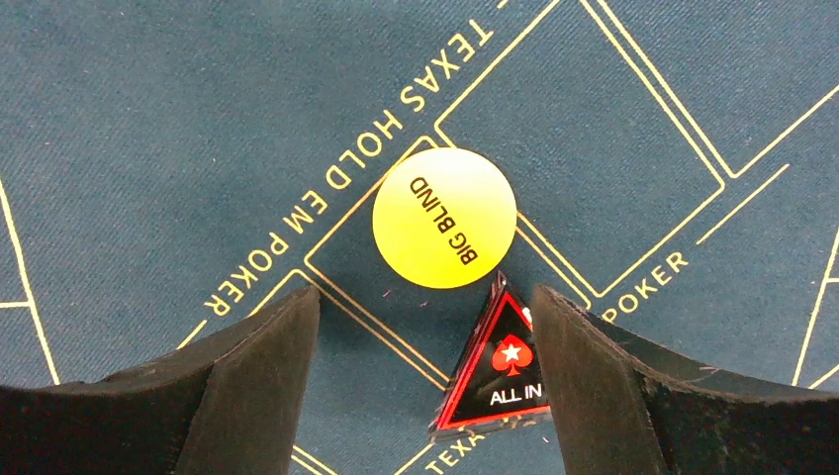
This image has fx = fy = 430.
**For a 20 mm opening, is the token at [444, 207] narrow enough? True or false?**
False

